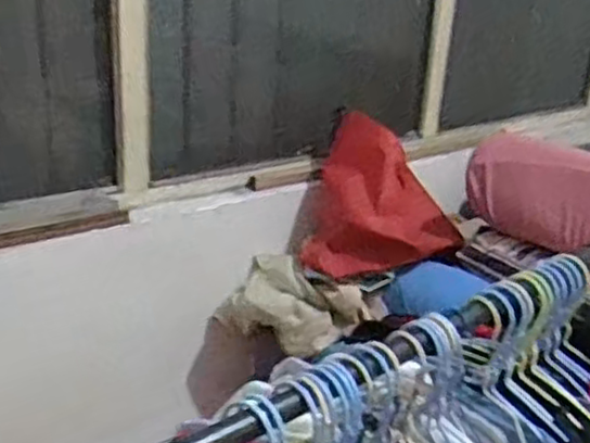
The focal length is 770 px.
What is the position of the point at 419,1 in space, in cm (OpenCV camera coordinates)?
(30.8, -53.5, 191.3)

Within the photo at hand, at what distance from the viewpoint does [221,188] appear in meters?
1.622

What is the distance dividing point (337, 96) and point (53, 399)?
919mm

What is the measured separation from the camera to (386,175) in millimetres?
1557

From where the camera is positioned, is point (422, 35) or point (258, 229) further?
point (422, 35)

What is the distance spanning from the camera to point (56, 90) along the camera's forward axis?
1.388 meters

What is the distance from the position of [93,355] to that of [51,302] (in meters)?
0.139

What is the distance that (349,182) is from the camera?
163.1 centimetres

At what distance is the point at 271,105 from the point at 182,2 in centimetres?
33.8

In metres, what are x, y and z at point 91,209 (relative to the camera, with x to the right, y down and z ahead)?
(-0.361, -0.020, 1.408)

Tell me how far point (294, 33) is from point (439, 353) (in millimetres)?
1220

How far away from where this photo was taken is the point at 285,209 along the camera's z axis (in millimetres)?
1707

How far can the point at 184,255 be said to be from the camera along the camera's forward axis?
61.84 inches

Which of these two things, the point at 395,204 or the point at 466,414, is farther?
the point at 395,204

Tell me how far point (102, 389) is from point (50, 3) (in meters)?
0.709

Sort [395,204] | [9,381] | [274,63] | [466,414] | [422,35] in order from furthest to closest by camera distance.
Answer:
[422,35]
[274,63]
[395,204]
[9,381]
[466,414]

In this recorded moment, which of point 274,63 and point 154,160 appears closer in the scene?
point 154,160

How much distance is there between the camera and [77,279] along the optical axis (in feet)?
4.749

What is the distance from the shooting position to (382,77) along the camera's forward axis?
1906 mm

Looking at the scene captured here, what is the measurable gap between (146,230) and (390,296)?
0.495m

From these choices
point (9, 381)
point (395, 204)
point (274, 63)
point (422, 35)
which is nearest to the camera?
point (9, 381)

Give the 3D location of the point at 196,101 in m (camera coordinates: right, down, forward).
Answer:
(-0.191, -0.235, 1.563)

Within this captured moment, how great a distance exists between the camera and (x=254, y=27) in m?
1.676
